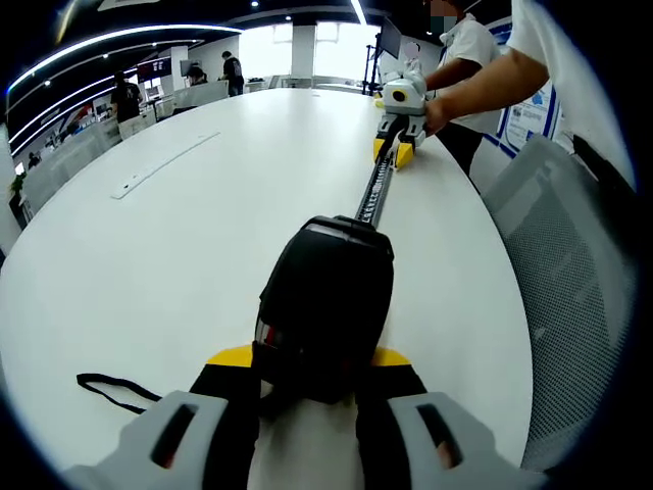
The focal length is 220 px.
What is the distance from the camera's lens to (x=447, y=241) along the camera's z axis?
206 millimetres

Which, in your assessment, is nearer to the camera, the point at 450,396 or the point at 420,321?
the point at 450,396

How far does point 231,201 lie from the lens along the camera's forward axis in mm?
227

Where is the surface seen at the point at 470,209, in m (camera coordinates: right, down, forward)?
(0.234, -0.061, 0.262)

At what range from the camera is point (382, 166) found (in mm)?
291

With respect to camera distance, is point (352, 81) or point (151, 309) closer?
point (151, 309)

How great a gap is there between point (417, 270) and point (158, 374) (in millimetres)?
221

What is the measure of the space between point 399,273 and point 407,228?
0.217 feet

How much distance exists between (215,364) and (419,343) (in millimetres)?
129

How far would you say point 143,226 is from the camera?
0.632 ft

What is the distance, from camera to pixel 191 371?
105 mm

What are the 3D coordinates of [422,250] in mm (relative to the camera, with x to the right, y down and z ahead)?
(104, 1, 194)

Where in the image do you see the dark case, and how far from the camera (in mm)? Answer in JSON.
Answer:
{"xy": [324, 304], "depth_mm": 72}

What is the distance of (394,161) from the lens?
32.9 centimetres

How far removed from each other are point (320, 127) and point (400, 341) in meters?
0.497

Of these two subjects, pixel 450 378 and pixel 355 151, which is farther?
pixel 355 151

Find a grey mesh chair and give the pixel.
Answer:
(571, 256)

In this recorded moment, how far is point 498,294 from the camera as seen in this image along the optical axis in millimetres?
159

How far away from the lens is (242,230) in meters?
0.196
